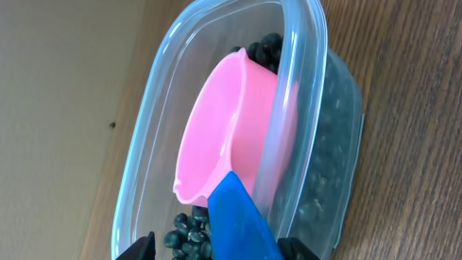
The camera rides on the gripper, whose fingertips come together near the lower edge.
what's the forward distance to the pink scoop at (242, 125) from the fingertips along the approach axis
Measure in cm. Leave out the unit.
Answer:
3.0
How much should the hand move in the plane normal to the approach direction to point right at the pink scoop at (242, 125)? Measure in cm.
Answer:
right: 0.8 and up: 3.0
